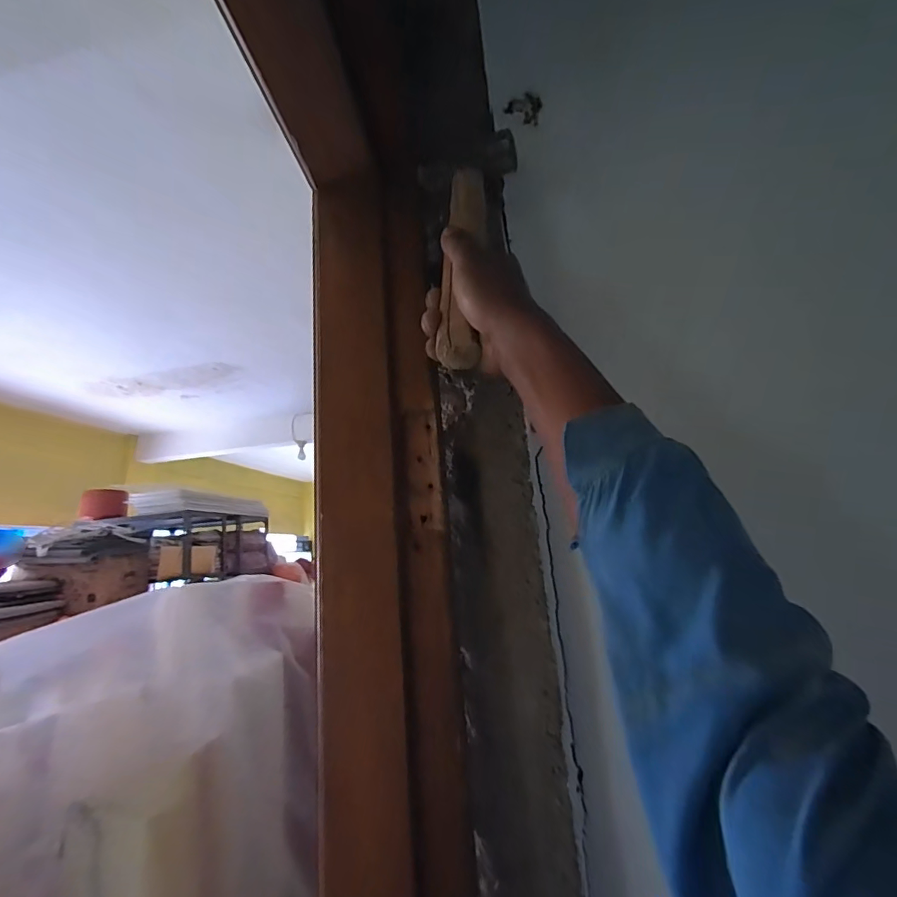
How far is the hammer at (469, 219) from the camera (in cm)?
41.6
